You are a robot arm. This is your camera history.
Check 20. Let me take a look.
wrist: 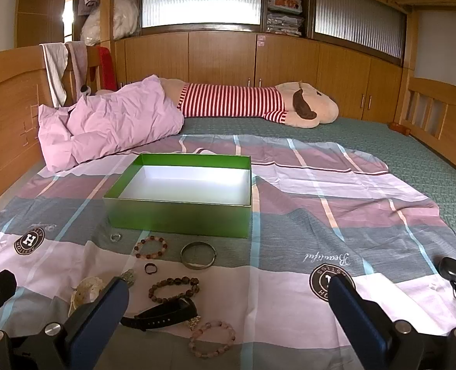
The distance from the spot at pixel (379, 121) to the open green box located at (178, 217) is 63.3 inches.
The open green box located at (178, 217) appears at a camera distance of 16.0 inches.
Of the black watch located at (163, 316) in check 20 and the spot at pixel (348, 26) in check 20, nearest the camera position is the black watch located at (163, 316) in check 20.
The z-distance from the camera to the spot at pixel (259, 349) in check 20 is 9.4 inches.
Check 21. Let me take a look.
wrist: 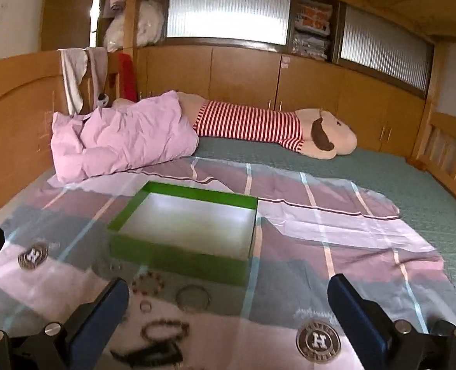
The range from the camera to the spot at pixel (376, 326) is 2.3 inches.
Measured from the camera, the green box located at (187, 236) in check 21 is 20.0 inches away.
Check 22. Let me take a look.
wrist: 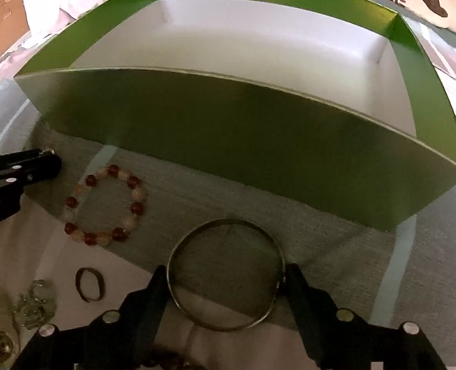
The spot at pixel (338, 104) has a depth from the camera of 2.7 inches.
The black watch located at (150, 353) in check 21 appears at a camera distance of 10.5 inches.
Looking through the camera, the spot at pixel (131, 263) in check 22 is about 4.6 inches away.
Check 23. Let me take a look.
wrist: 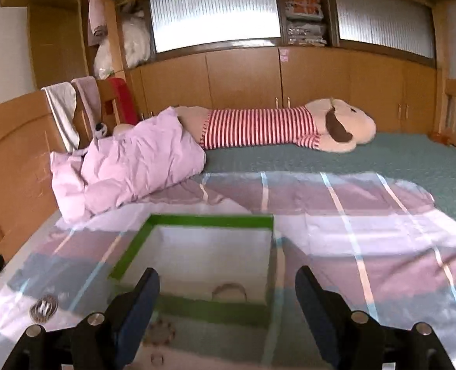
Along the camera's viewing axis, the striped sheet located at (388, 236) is 17.6 inches out.
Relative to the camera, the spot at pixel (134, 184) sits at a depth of 27.7 inches.
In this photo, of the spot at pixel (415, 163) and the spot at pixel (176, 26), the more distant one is the spot at pixel (176, 26).
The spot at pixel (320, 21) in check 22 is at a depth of 7.5 inches.
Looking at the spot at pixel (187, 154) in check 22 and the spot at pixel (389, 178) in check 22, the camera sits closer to the spot at pixel (389, 178) in check 22.
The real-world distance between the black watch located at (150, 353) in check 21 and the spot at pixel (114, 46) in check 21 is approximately 58.5 inches.
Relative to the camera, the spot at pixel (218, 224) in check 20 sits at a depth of 16.0 inches.
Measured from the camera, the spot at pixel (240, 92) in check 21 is 50.7 inches away.
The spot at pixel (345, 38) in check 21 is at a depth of 43.2 inches.
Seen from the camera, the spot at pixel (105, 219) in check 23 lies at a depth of 25.6 inches.
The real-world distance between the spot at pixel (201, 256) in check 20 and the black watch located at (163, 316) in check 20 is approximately 5.4 inches.
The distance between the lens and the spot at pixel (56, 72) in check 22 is 3.7 inches.
